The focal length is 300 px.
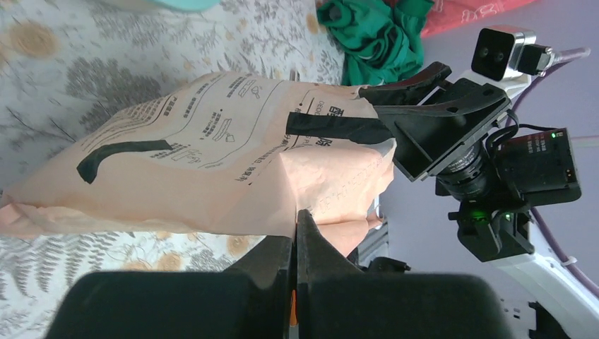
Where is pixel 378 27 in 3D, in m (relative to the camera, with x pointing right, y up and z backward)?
(0.164, 0.308, -0.642)

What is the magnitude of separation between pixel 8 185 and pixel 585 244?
92.7 cm

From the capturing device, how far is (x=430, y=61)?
77.4 centimetres

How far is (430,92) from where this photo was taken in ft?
0.958

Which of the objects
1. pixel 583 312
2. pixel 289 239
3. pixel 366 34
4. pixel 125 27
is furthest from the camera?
pixel 366 34

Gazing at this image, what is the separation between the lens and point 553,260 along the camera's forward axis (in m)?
0.354

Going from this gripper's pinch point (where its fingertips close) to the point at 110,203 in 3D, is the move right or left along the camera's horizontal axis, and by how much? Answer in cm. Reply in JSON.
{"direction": "left", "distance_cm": 10.7}

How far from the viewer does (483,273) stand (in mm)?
756

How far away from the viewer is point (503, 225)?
1.086 ft

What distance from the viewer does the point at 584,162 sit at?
60.8 centimetres

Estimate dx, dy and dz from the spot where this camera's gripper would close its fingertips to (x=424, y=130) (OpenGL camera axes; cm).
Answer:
(10.6, 5.4, -10.5)

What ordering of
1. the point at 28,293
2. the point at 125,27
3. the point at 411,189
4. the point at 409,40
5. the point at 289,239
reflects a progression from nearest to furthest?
the point at 289,239
the point at 28,293
the point at 125,27
the point at 409,40
the point at 411,189

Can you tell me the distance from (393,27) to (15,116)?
0.658 meters

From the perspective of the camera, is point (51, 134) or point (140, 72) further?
point (140, 72)

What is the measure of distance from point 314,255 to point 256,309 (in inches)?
1.69

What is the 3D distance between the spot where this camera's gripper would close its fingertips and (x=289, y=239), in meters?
0.050

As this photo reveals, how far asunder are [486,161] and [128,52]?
388mm

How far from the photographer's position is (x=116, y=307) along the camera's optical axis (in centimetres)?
3.1

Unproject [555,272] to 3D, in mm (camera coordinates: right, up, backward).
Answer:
(297, -117, -350)

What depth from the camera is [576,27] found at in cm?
60.0

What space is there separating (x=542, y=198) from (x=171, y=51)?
1.415 ft

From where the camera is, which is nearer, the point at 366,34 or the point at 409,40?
the point at 366,34

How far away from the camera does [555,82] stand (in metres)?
0.628

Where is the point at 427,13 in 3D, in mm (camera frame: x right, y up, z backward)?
(291, 365, -691)

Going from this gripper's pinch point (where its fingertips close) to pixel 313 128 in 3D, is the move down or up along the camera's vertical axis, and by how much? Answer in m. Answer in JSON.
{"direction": "up", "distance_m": 0.049}

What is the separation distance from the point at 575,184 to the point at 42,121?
1.566ft

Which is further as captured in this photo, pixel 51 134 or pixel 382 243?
pixel 382 243
